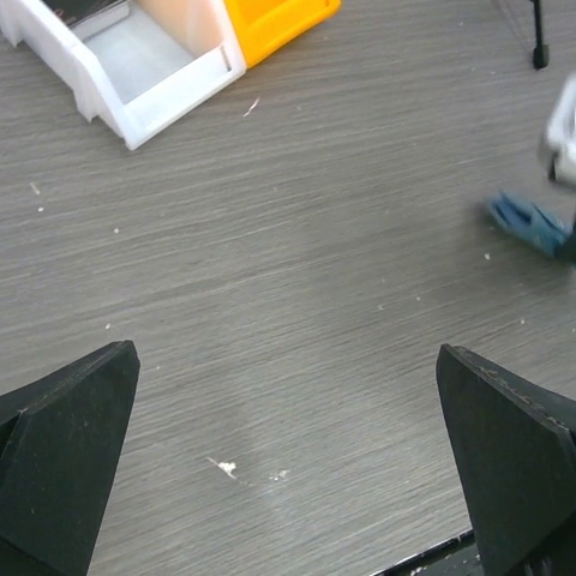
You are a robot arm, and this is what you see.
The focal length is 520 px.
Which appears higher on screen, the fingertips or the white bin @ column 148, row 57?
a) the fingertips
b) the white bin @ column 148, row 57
b)
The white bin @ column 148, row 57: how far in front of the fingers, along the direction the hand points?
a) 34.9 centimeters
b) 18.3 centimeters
a)
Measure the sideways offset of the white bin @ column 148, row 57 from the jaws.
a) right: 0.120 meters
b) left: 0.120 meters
b)
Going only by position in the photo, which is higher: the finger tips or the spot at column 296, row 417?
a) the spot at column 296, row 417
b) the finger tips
b)
